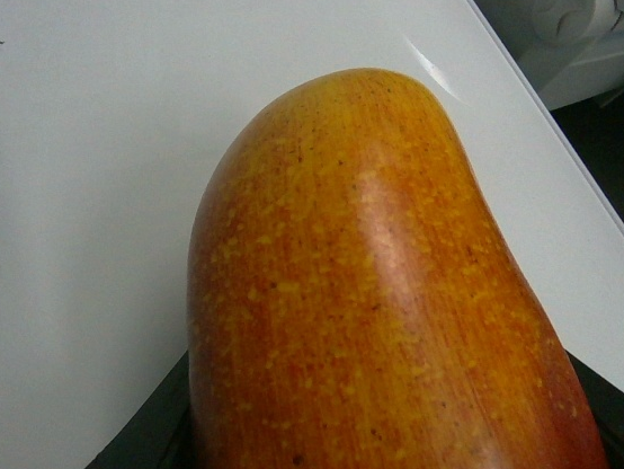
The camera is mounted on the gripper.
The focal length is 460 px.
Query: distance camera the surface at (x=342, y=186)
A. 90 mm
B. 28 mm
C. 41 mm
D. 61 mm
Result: D.
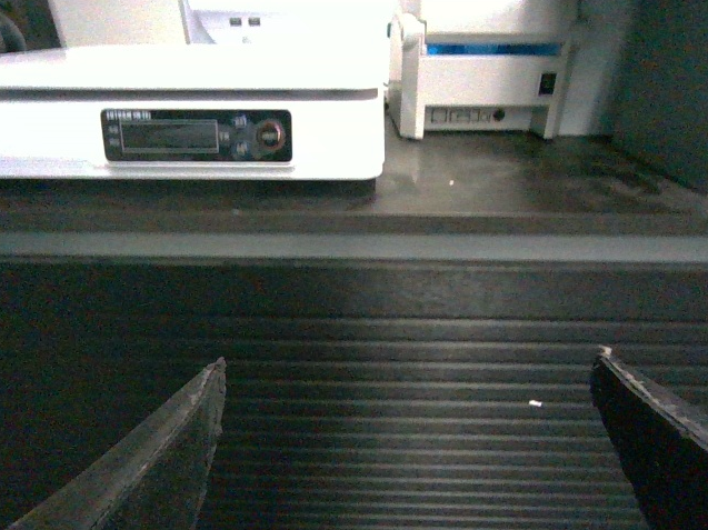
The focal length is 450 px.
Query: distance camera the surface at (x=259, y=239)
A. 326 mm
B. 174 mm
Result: A.
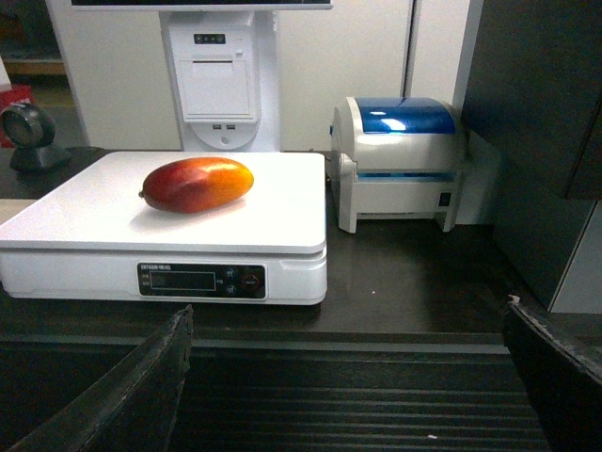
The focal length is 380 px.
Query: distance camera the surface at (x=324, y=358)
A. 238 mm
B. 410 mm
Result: B.
